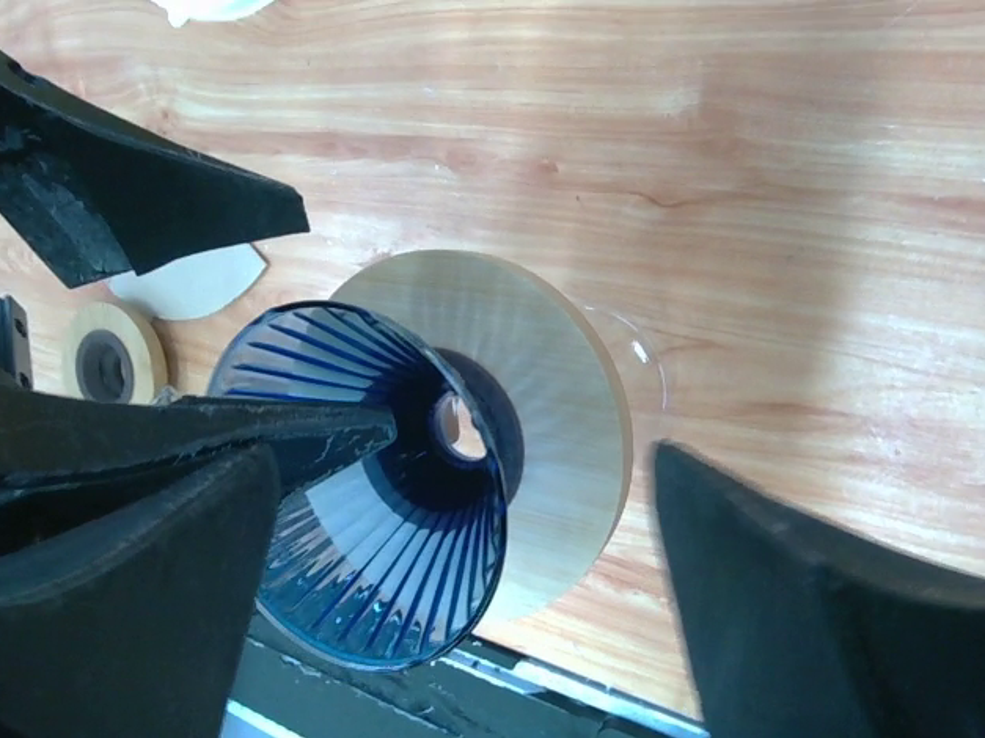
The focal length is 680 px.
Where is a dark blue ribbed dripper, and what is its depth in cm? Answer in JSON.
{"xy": [387, 548], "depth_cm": 20.5}
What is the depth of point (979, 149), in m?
0.257
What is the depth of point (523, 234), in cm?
34.5
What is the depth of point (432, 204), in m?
0.366
